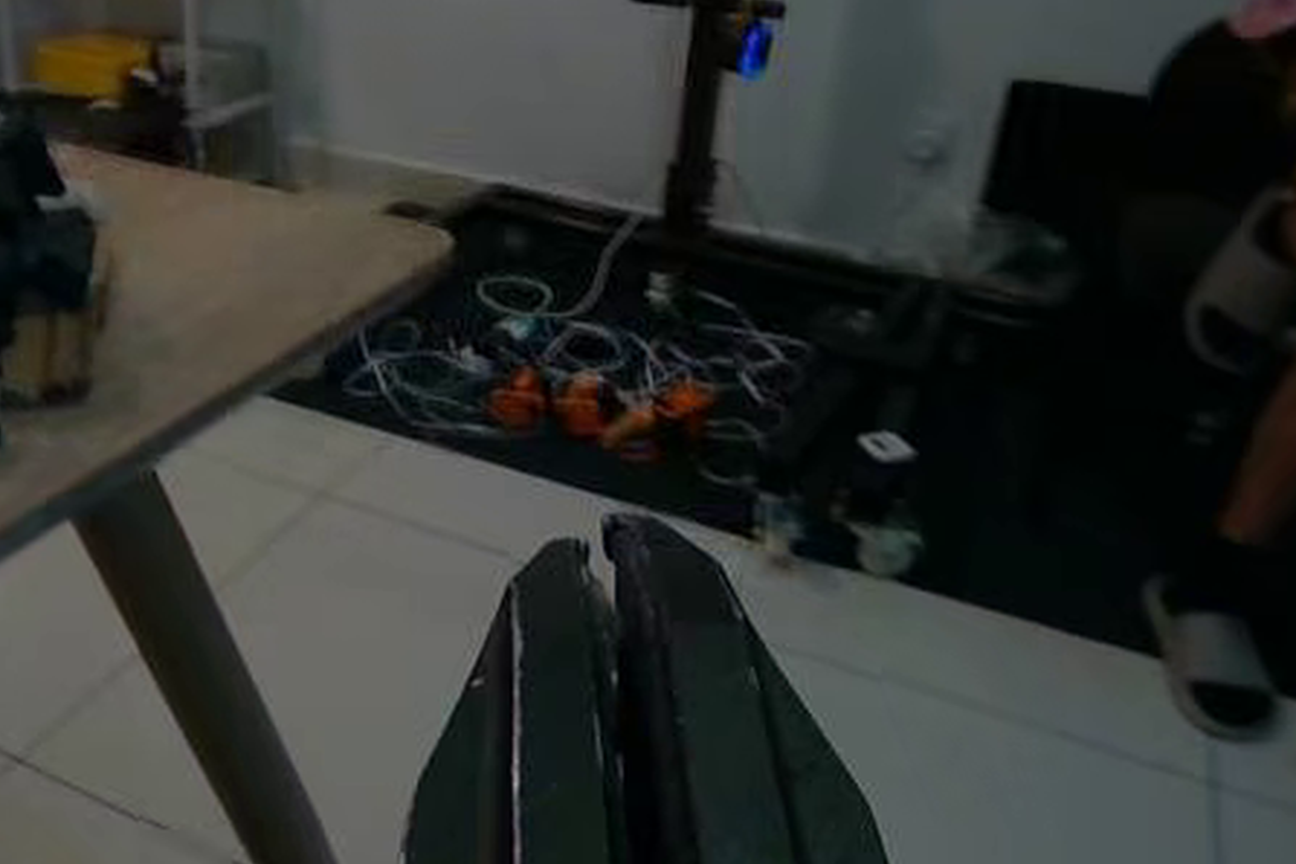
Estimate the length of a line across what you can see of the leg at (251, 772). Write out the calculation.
Actual size ≈ 4.0 cm
Edge pixels: (217, 790), (284, 756)
Size in pixels = √((284 - 217)² + (790 - 756)²) = 75 px
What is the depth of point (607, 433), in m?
1.749
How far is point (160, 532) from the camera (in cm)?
55.2
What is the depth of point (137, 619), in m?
0.565
